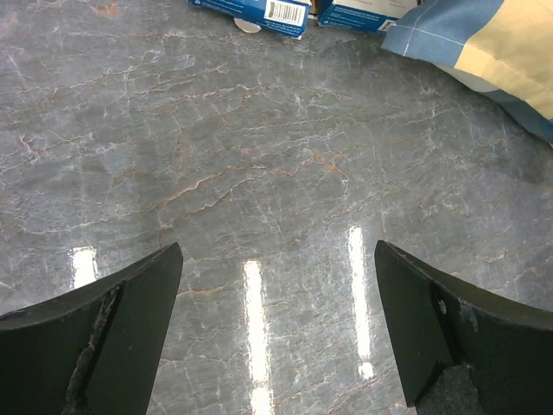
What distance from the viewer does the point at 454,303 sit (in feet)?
0.269

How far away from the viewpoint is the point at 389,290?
0.426 feet

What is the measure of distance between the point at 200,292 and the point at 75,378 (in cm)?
23.7

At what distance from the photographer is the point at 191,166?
1.027 ft

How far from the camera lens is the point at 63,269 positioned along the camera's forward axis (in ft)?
0.877

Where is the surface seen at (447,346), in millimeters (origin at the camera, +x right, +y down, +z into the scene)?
(42, 35, 85)

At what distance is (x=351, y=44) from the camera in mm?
396

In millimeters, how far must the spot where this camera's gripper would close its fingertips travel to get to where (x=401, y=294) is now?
55

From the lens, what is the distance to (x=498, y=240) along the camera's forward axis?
459 mm

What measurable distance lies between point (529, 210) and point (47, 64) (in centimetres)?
60.8

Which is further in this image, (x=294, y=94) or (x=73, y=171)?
(x=294, y=94)

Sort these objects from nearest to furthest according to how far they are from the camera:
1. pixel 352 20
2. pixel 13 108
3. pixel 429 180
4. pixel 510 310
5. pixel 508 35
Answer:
1. pixel 510 310
2. pixel 13 108
3. pixel 508 35
4. pixel 352 20
5. pixel 429 180

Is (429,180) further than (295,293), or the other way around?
(429,180)

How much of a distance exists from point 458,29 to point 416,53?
3.8 cm

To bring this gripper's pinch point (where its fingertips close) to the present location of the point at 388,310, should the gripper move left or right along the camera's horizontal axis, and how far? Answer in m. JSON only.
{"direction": "right", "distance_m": 0.043}

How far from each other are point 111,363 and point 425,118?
1.440 feet

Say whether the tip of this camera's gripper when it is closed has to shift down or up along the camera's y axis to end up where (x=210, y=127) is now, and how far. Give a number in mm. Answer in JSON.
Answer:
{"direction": "up", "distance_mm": 96}

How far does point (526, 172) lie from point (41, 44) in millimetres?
608

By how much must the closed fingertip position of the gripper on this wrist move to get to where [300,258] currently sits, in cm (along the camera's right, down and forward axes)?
(2.1, 3.2, 19.6)

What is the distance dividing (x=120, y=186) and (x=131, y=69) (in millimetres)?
106

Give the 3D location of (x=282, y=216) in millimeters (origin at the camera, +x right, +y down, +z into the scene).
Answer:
(1, 8, 343)

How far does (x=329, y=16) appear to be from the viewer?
0.350m

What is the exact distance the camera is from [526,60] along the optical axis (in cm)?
32.2

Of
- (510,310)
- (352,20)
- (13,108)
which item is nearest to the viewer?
(510,310)

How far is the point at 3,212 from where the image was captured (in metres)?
0.256

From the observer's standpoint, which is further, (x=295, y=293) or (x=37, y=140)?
(x=295, y=293)

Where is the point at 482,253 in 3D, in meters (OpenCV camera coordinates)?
(0.267, 0.060, 0.445)
